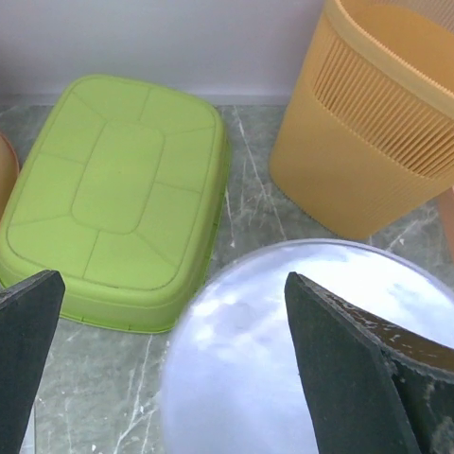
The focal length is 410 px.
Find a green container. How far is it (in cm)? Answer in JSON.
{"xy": [113, 212], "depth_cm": 50.0}
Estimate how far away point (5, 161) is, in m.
0.550
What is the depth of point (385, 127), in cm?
40.0
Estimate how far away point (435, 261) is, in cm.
60.4
